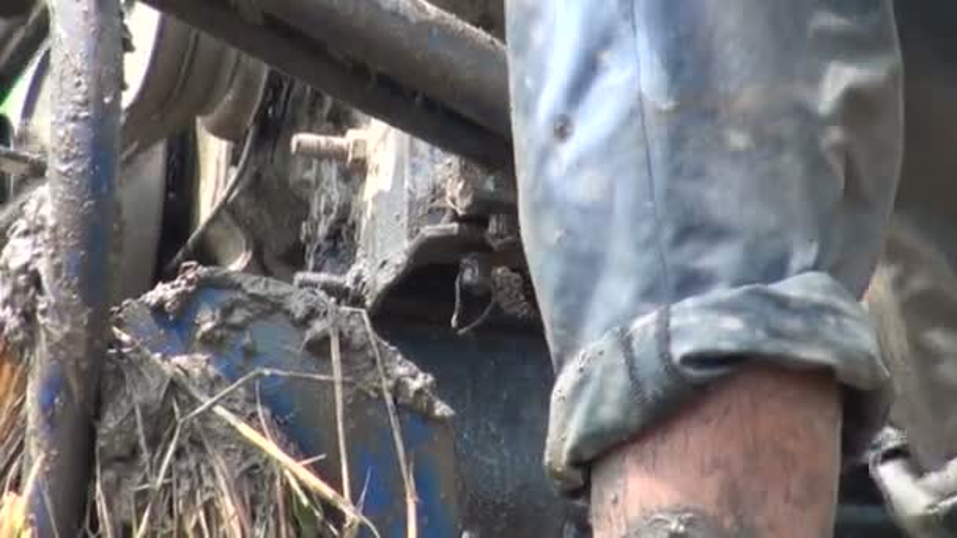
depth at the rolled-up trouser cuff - 1.6 m
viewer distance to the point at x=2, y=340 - 2.2 m
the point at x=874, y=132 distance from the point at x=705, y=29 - 0.1 m
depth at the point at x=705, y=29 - 1.7 m
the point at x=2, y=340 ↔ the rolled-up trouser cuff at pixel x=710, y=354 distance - 0.7 m
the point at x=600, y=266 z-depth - 1.7 m
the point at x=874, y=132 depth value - 1.7 m
